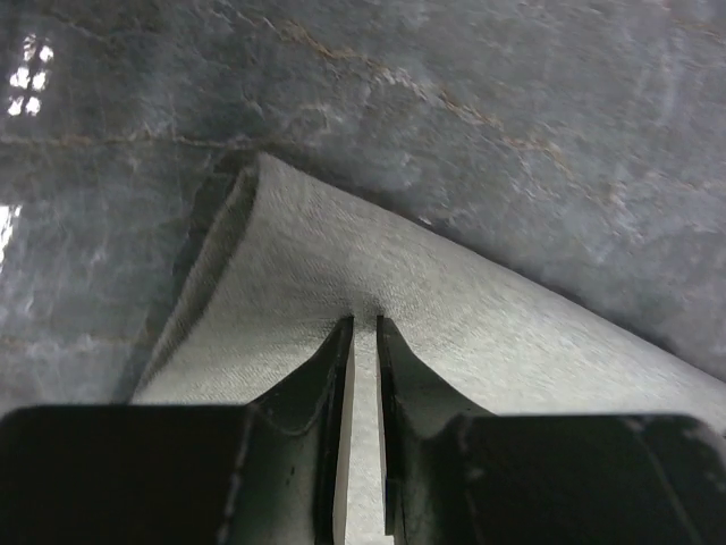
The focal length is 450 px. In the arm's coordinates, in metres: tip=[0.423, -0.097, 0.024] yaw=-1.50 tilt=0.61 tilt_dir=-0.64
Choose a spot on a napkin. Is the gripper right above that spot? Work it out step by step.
Napkin: pixel (319, 261)
Going straight down, the gripper lands at: (354, 317)
Gap right in the picture ≈ -0.012 m
Gap up in the picture ≈ 0.023 m
Picture right, in the arm's axes = (cos(yaw), sin(yaw)) = (cos(-1.50), sin(-1.50)) = (0.071, -0.997)
Picture up, in the arm's axes = (-sin(yaw), cos(yaw)) = (0.997, 0.071)
Move = gap right × picture right + gap up × picture up = -0.012 × (0.071, -0.997) + 0.023 × (0.997, 0.071) = (0.022, 0.014) m
New position = tip + move = (0.423, -0.097) + (0.022, 0.014) = (0.445, -0.083) m
Length of the move = √(0.022² + 0.014²) = 0.026 m
Lined up (within 0.02 m)? 0.026 ≥ 0.02, so no
